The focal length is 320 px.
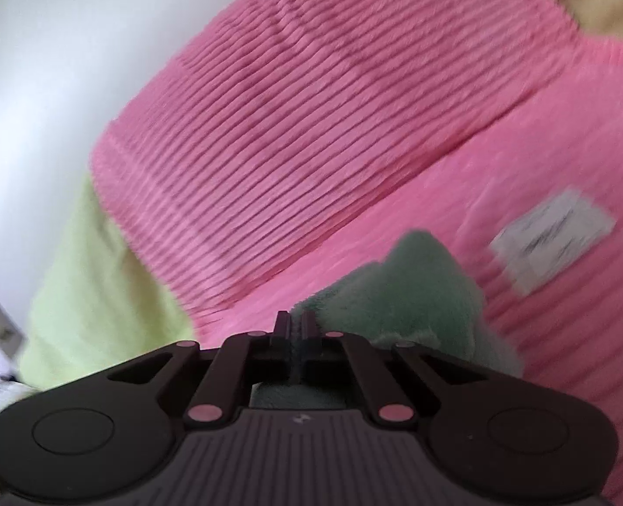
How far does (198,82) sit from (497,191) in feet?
1.469

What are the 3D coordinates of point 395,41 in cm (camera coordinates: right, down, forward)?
(12.2, -29.7, 38.0)

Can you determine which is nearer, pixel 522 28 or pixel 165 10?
pixel 522 28

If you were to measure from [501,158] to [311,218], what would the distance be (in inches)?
11.12

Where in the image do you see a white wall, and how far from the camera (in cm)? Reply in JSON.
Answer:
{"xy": [38, 92], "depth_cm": 73.7}

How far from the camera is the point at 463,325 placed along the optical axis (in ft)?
0.375

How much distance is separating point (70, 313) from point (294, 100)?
34.91 inches

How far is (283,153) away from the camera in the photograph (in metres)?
0.454

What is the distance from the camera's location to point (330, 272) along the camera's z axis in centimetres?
40.7

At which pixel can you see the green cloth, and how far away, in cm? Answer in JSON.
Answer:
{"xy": [417, 293], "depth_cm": 12.3}

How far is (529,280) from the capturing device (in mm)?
176

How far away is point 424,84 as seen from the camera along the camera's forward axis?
1.268 feet

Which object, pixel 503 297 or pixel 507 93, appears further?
pixel 507 93

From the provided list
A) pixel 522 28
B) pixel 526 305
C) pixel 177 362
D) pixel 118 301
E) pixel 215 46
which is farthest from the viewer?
pixel 118 301

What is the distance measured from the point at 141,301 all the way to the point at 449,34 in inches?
31.22

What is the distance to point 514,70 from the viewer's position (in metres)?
0.345

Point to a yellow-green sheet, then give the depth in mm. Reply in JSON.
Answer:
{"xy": [90, 289], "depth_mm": 693}

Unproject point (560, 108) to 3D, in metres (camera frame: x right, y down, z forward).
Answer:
(0.294, -0.164, 0.270)

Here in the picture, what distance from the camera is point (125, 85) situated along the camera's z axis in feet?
2.364

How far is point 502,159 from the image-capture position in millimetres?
301

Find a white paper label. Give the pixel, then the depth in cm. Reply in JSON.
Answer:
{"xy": [552, 241], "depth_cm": 17.9}
